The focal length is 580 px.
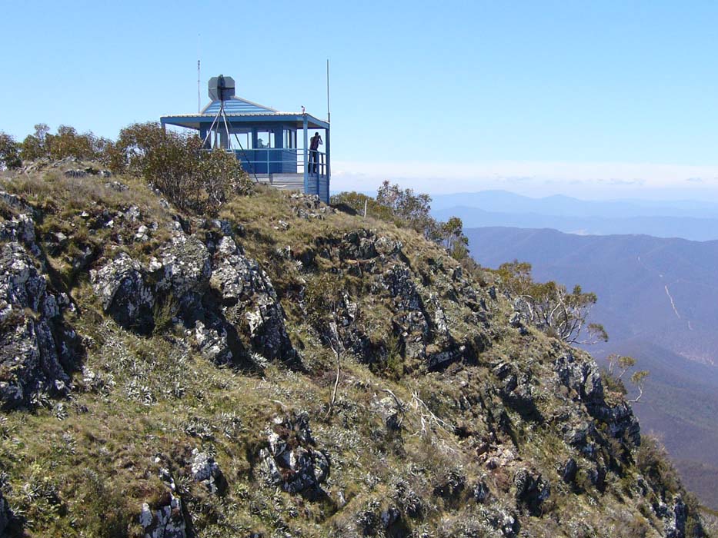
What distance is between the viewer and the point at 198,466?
395 inches

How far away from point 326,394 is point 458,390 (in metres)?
5.92

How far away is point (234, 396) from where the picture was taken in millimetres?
12463

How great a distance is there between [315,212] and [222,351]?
11.3 m

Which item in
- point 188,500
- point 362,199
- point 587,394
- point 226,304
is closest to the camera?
point 188,500

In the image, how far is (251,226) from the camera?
820 inches

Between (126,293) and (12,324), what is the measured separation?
314 centimetres

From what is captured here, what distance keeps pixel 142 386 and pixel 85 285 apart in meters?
3.29

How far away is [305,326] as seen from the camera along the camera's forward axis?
1790cm

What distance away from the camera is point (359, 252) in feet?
73.0

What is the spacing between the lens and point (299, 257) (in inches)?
806

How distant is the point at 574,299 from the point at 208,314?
30314 millimetres

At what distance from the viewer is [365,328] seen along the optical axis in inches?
760

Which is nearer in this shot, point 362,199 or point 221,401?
point 221,401

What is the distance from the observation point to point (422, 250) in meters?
26.5

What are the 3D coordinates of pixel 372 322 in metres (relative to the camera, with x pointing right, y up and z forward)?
(0.46, -1.79, 19.63)

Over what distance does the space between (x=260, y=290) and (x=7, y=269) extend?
6.67 meters

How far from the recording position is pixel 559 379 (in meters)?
23.1

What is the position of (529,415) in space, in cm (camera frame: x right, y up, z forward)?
(601, -519, 2086)

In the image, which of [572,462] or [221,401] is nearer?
[221,401]

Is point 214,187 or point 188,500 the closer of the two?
point 188,500

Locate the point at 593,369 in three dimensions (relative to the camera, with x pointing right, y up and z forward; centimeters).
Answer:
(1005, -430, 2533)

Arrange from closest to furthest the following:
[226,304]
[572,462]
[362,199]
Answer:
[226,304] < [572,462] < [362,199]
